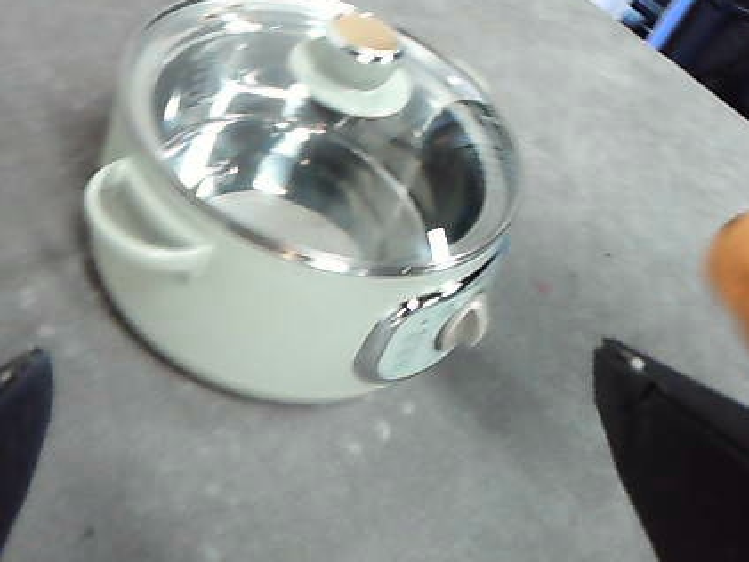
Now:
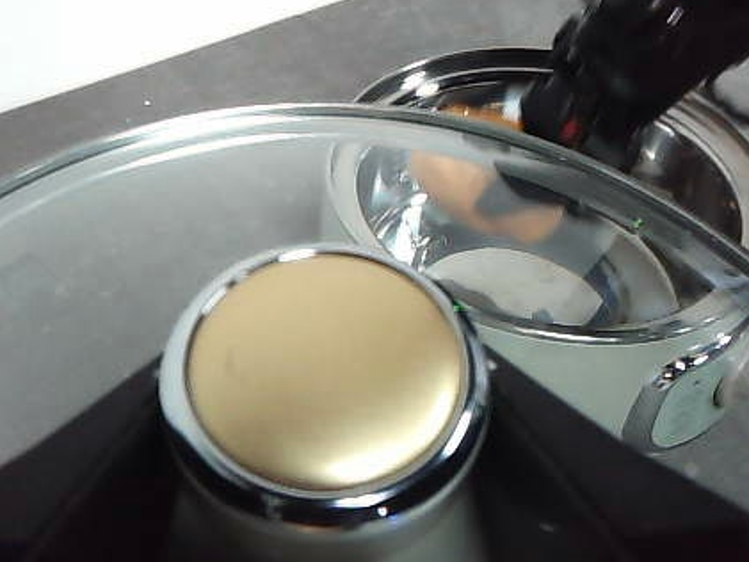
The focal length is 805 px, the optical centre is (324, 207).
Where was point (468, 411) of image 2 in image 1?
moved
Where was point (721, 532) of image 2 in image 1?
on the gripper
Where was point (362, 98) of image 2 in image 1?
[172, 19]
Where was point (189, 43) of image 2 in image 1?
out of view
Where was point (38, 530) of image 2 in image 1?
on the gripper
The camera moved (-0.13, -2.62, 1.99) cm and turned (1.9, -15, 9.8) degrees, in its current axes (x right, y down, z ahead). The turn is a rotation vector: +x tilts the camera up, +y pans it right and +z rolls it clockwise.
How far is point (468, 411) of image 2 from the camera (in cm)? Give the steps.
Match in image 1: it moved, so can't triangulate
Depth by eye ≈ 9.6 cm
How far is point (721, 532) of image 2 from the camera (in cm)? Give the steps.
Match in image 1: it moves with the camera, so can't triangulate
Depth by eye ≈ 6.2 cm
